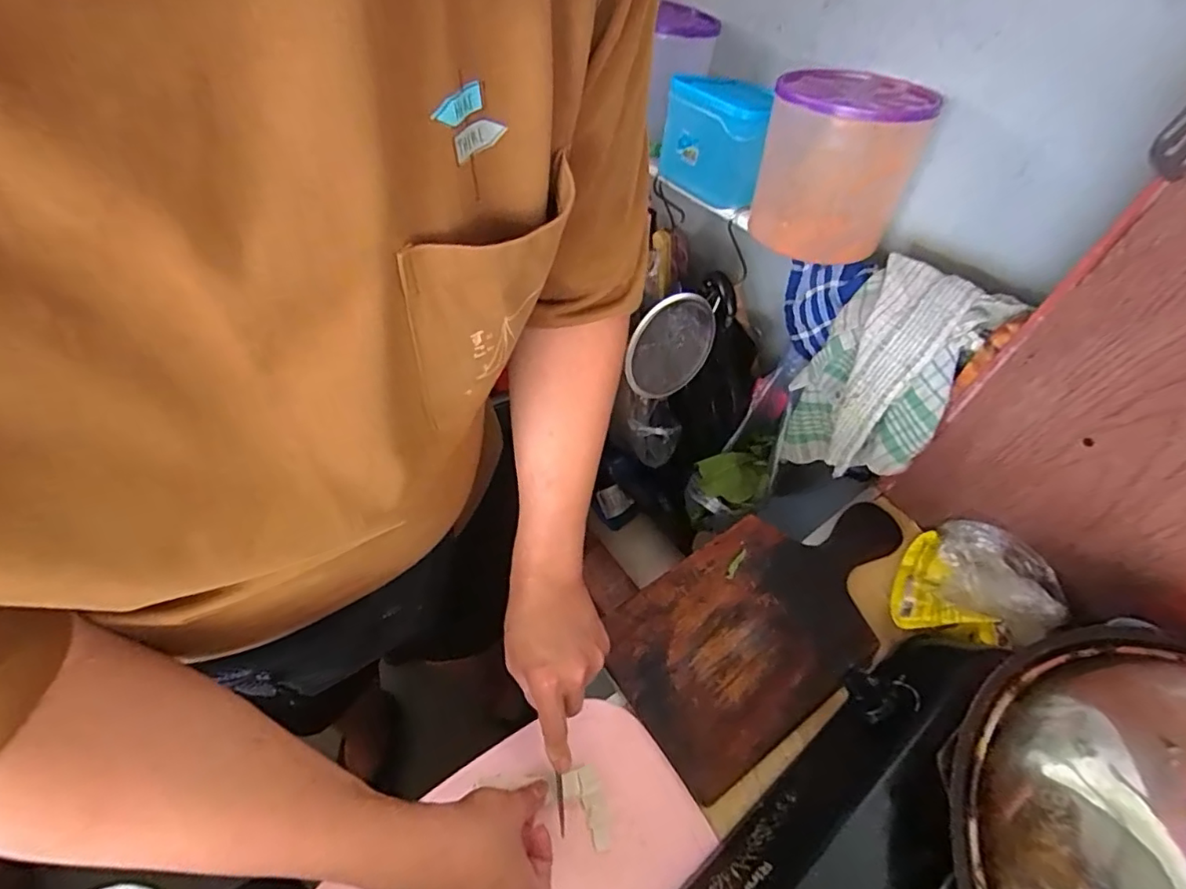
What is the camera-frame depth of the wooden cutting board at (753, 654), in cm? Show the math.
Opposite edges: (638, 719), (902, 532)
Actual size parallel to the image plane ≈ 32.3 cm
Size in the image = √((902 − 638)² + (719 − 532)²) = 324 px
Focal length ≈ 560 px
Distance from the camera = focal length × actual size / size in the image = 560 × 32.3 / 324 = 55.8 cm
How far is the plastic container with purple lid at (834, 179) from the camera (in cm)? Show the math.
Opposite edges: (861, 70), (824, 265)
Actual size parallel to the image plane ≈ 19.6 cm
Size in the image = √((861 − 824)² + (265 − 70)²) = 198 px
Distance from the camera = focal length × actual size / size in the image = 560 × 19.6 / 198 = 55.4 cm
